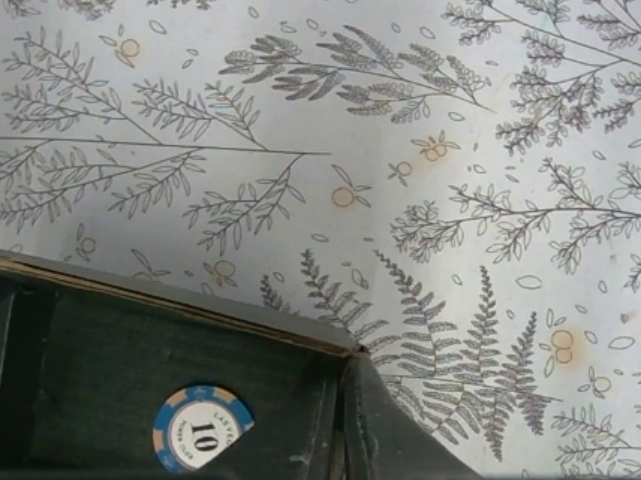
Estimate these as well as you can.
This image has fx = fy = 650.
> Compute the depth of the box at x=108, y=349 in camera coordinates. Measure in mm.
About 251 mm.
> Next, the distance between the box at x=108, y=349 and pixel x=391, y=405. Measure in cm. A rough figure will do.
Around 17 cm, point to point.
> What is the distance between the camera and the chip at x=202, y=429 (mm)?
About 244 mm.
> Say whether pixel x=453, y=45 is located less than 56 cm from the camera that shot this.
yep
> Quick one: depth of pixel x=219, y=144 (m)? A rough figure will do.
Pixel x=219, y=144 sits about 0.27 m away.
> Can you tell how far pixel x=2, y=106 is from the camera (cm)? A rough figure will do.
It's about 27 cm away.
